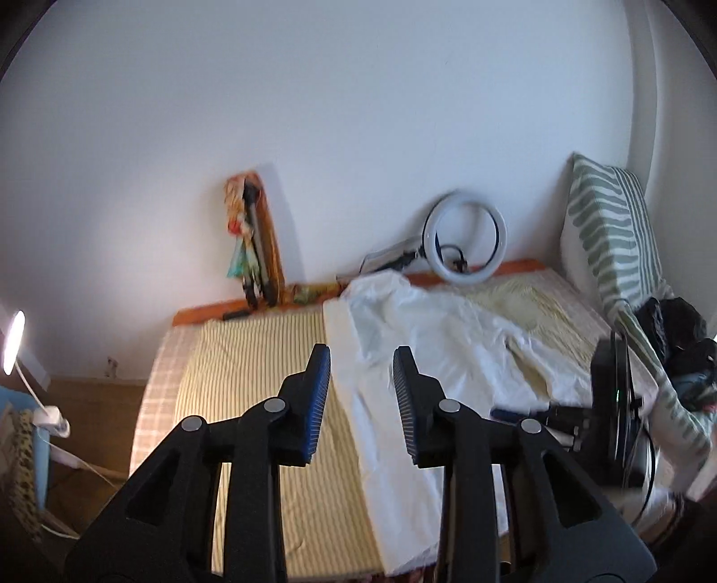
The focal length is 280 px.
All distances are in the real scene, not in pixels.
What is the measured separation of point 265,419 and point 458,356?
1.679 feet

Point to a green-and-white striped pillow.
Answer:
(614, 233)

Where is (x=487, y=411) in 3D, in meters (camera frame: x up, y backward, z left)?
(-0.207, -0.393, -0.213)

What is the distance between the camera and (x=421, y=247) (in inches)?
26.52

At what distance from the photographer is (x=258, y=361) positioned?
0.53m

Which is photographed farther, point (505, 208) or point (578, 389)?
point (505, 208)

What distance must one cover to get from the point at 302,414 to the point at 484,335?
21.59 inches

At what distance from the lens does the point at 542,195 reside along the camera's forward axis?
676 millimetres

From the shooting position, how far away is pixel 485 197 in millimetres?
639

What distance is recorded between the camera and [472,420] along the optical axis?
70mm

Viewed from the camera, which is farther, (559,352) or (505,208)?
(505,208)

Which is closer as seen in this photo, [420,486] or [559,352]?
[420,486]

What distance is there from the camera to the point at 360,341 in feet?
1.83

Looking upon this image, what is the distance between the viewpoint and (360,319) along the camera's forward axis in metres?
0.60

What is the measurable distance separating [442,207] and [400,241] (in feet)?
0.45

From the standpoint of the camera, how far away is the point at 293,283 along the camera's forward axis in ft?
2.24

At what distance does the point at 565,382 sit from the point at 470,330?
240 mm

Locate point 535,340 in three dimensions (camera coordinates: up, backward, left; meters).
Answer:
(-0.113, -0.501, -0.379)
